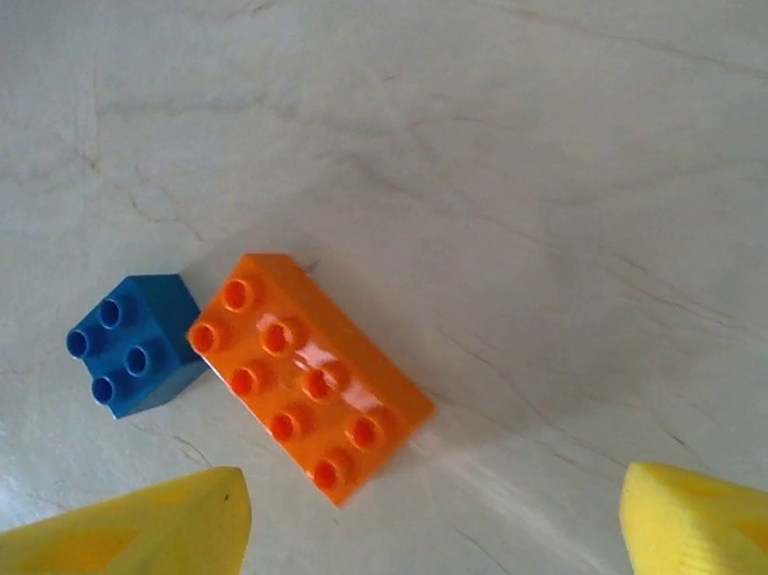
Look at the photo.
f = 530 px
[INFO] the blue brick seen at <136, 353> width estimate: 4 centimetres
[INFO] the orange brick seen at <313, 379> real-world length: 6 centimetres
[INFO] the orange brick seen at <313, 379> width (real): 3 centimetres
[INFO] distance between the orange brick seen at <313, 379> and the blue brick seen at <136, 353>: 6 centimetres
